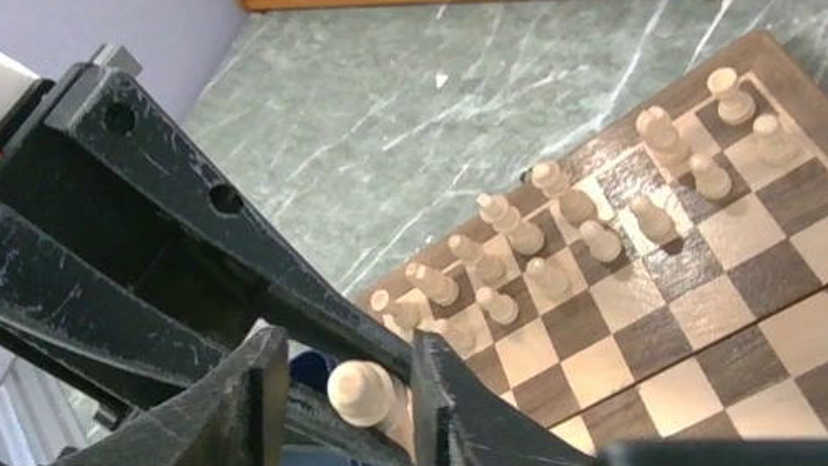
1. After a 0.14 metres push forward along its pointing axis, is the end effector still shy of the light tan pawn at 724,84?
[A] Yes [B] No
A
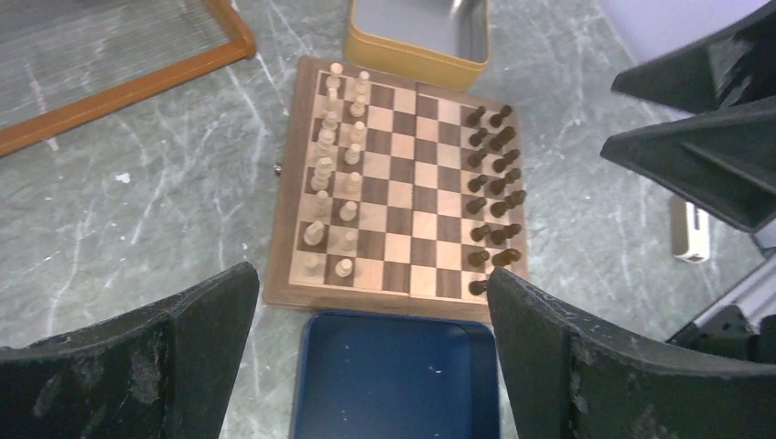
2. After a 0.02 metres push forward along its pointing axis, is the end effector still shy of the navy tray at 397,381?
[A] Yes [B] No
A
